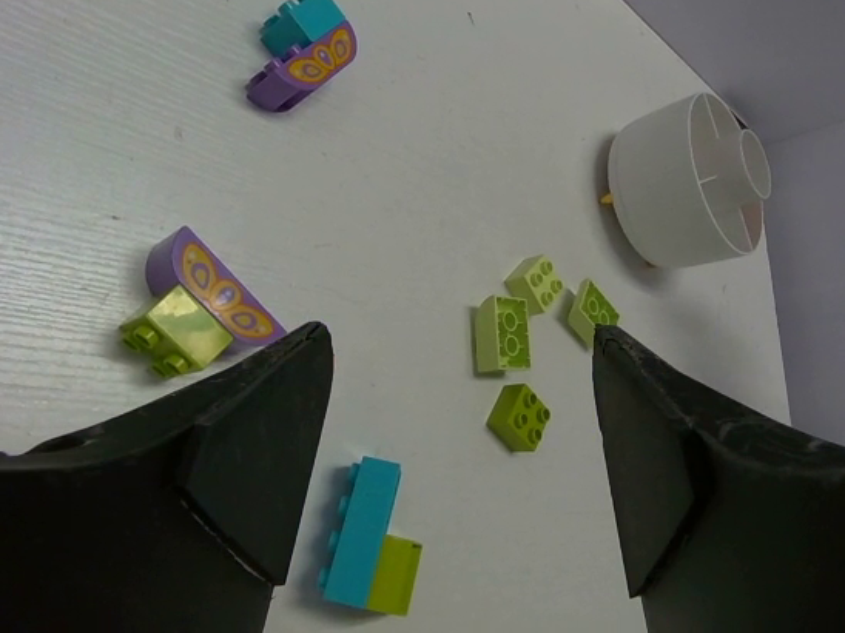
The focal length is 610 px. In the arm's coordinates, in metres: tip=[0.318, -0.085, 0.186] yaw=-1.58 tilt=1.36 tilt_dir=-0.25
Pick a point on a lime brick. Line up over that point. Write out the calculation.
Lime brick: pixel (518, 418)
Where the gripper would land: (179, 405)
Offset right in the picture ≈ 0.197 m
Offset up in the picture ≈ 0.012 m (as if seen from straight overhead; perspective puts the point's pixel below the landing spot)
Picture right, in the arm's axes = (cos(yaw), sin(yaw)) = (cos(-1.58), sin(-1.58)) = (-0.009, -1.000)
Picture up, in the arm's axes = (-sin(yaw), cos(yaw)) = (1.000, -0.009)
Move = offset right · picture right + offset up · picture up = 0.197 · (-0.009, -1.000) + 0.012 · (1.000, -0.009) = (0.010, -0.197) m
Target = tip + move = (0.318, -0.085) + (0.010, -0.197) = (0.328, -0.282) m
Distance to move = √(0.010² + (-0.197)²) = 0.197 m
Lined up to begin with (within 0.02 m)? 0.197 ≥ 0.02, so no
